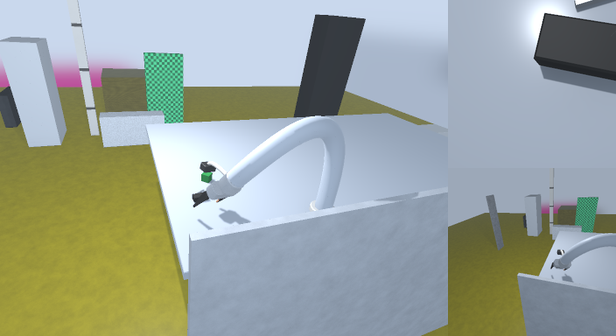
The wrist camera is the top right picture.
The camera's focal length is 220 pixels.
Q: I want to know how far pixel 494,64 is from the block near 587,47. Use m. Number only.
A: 0.07
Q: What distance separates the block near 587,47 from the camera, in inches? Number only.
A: 5
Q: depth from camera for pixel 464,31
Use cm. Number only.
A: 16
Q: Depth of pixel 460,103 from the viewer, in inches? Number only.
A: 6
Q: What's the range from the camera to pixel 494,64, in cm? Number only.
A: 15
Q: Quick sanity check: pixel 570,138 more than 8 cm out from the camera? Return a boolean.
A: True
